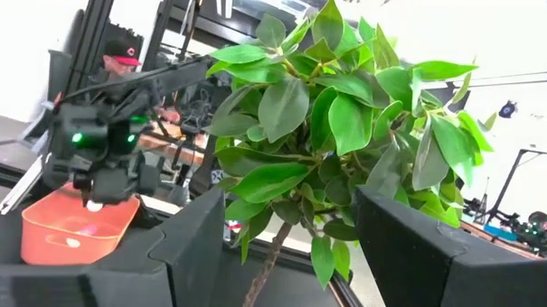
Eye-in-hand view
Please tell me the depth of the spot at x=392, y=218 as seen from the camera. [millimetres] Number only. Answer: 78
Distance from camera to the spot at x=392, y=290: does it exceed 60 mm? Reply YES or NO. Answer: YES
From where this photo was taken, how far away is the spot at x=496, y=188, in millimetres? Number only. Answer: 3753
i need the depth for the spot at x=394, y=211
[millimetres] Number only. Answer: 81
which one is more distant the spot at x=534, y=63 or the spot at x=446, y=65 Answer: spot at x=534, y=63
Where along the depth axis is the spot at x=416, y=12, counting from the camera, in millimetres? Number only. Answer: 3910
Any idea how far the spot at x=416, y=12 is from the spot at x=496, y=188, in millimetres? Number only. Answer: 2505
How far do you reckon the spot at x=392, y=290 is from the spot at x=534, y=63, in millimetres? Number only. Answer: 5132
